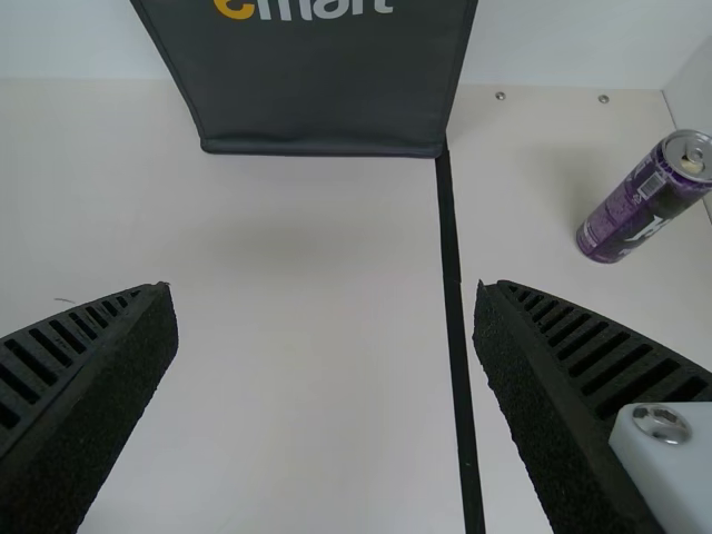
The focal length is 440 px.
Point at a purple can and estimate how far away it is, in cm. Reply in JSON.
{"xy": [673, 177], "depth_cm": 35.3}
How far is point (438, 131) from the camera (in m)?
0.514
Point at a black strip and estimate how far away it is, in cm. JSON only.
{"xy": [446, 200], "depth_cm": 51.6}
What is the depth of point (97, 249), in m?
0.481
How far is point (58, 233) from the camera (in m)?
0.490
